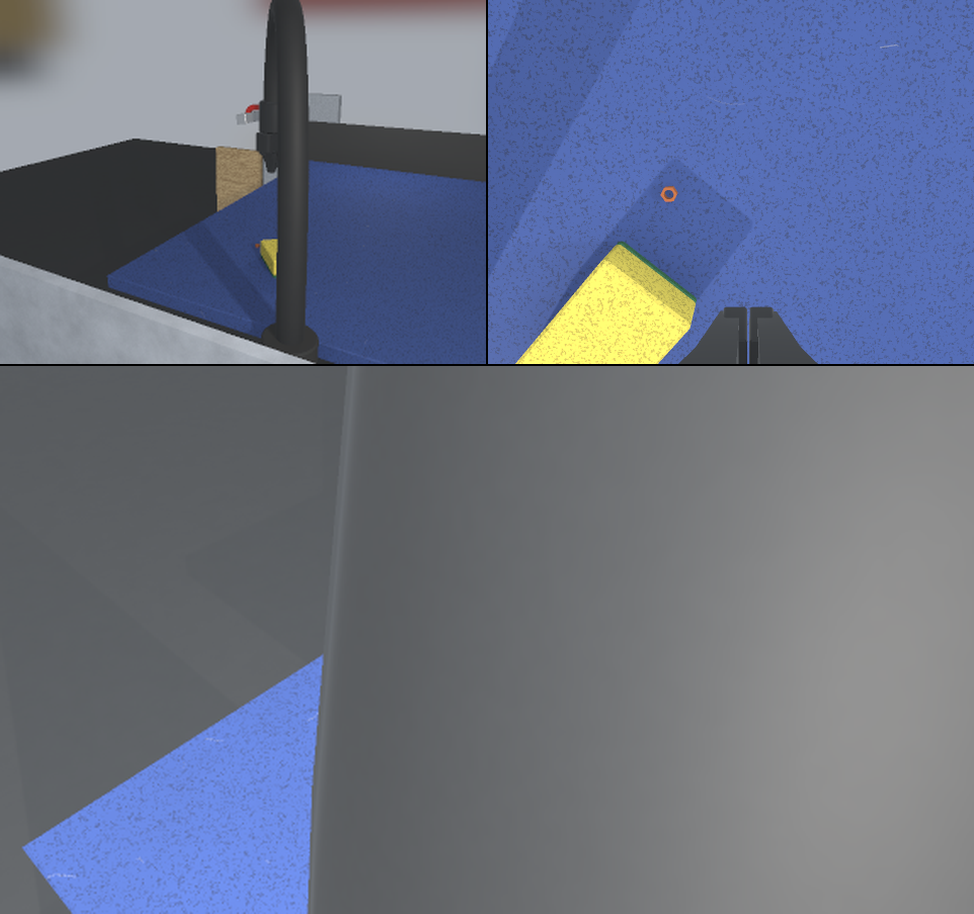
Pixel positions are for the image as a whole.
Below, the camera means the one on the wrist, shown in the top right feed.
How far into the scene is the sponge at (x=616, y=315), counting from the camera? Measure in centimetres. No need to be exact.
26 centimeters
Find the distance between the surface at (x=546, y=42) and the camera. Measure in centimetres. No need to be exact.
27 centimeters
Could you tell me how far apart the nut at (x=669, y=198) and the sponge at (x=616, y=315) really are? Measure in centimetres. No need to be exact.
8 centimeters
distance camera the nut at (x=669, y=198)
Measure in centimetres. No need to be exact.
29 centimeters
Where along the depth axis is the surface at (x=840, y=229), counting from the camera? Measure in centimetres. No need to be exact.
29 centimeters
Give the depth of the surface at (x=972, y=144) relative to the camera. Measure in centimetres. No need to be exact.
28 centimeters
